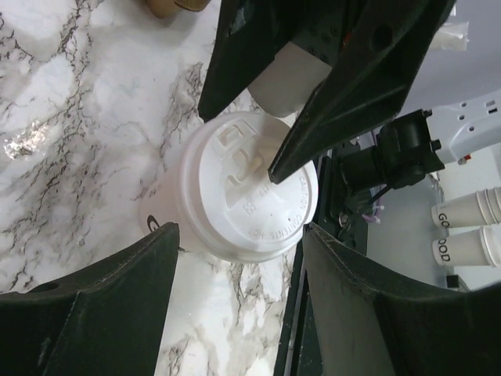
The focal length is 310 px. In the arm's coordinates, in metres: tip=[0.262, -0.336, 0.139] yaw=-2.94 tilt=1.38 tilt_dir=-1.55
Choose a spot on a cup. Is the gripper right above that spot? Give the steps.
Cup: at (233, 215)
Going straight down, the gripper lands at: (226, 235)
Offset right in the picture ≈ 0.002 m
Offset up in the picture ≈ 0.010 m
Picture right, in the arm's axes = (cos(yaw), sin(yaw)) = (cos(-2.94), sin(-2.94)) = (-0.980, -0.200)
Picture up, in the arm's axes = (-sin(yaw), cos(yaw)) = (0.200, -0.980)
Move = offset right * picture right + offset up * picture up = 0.002 * (-0.980, -0.200) + 0.010 * (0.200, -0.980) = (0.000, -0.010) m
Goal = tip + move = (0.262, -0.336) + (0.000, -0.010) = (0.262, -0.346) m
Length of the move = sqrt(0.000^2 + (-0.010)^2) = 0.010 m
Lined up (within 0.02 m)? 0.010 < 0.02, so yes
